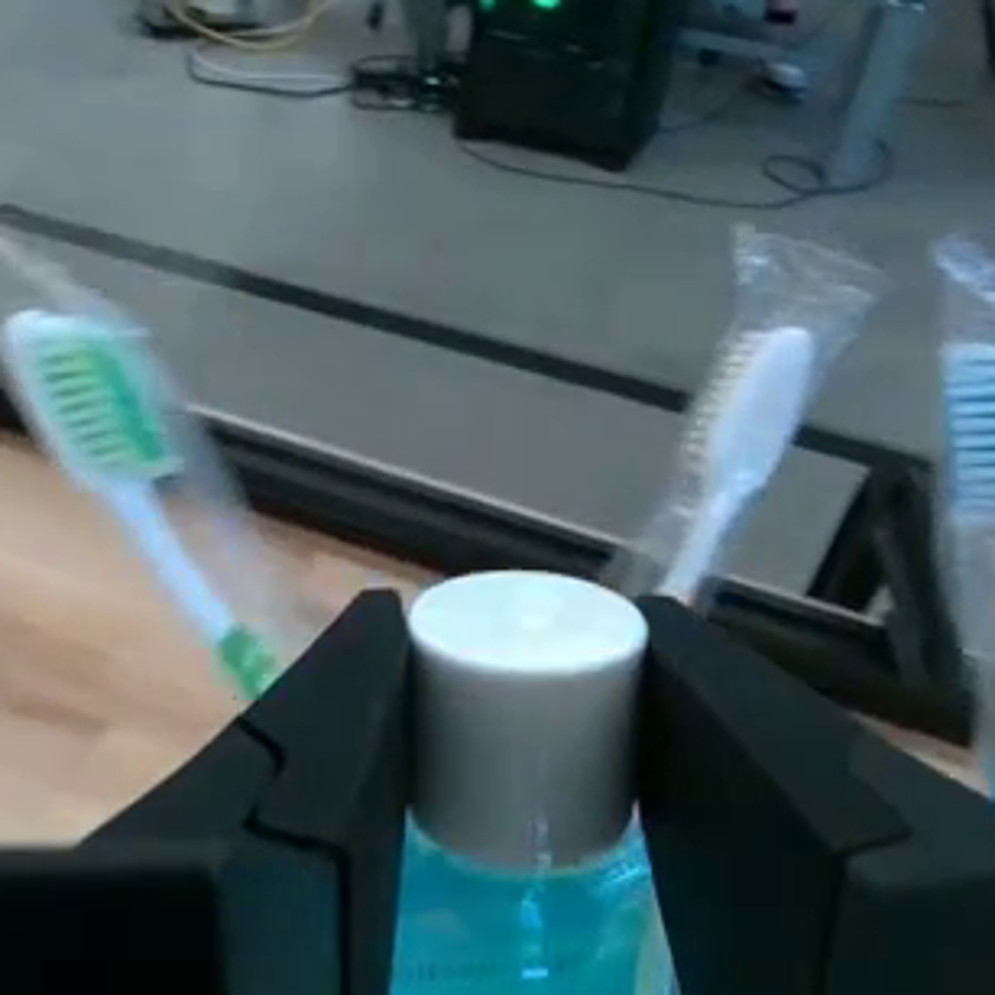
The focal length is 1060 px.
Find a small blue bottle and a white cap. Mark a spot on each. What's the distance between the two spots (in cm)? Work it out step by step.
Small blue bottle: pixel (529, 944), depth ≈ 10.1 cm
White cap: pixel (529, 636), depth ≈ 9.3 cm
Difference in the image plane ≈ 3.1 cm
Depth difference = 10.1 − 9.3 = 0.8 cm
Total distance = √(difference in the image plane² + depth difference²) = √(3.1² + 0.8²) = 3.2 cm
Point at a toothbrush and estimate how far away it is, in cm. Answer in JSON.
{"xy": [76, 371], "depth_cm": 15.8}
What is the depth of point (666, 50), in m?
2.561
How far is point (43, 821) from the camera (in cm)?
27.2
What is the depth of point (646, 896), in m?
0.103
